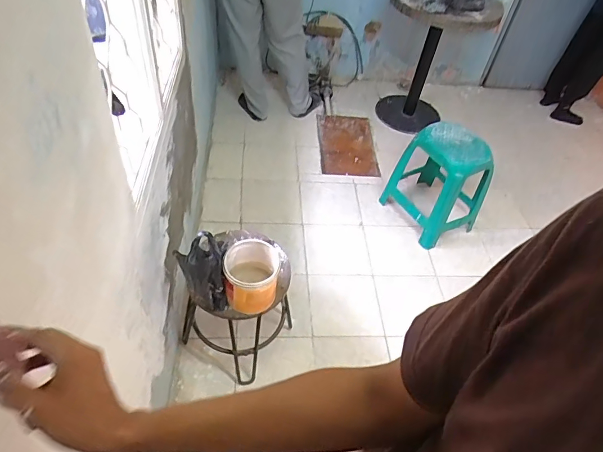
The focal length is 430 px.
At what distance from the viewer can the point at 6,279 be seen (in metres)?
0.510

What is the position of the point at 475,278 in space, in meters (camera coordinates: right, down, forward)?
(0.808, 0.242, 2.010)

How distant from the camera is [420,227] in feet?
6.820

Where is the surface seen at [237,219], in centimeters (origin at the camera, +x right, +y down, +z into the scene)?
(-30.6, -3.1, 206.0)

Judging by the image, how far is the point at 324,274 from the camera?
1956mm

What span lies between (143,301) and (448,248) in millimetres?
1440

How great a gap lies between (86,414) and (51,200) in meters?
0.360

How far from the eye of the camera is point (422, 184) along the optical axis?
2.362 m

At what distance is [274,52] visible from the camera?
2358 millimetres

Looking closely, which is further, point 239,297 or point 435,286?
point 435,286

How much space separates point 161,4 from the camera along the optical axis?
1.508 metres

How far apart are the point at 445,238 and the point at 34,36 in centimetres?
186.0

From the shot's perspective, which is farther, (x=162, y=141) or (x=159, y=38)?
(x=159, y=38)

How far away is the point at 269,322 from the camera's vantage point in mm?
1728

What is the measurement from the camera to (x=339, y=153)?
2563 millimetres

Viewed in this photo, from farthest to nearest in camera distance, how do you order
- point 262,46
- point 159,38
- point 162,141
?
1. point 262,46
2. point 159,38
3. point 162,141

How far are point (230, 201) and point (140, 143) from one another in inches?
36.23

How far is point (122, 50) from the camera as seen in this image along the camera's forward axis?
1.055 meters

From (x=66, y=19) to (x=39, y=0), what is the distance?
0.077 metres

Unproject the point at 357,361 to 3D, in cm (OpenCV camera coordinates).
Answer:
(20.6, 50.1, 159.7)

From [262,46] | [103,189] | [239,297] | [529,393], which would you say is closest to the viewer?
[529,393]

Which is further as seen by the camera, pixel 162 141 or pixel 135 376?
pixel 162 141

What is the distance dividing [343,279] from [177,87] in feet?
3.385
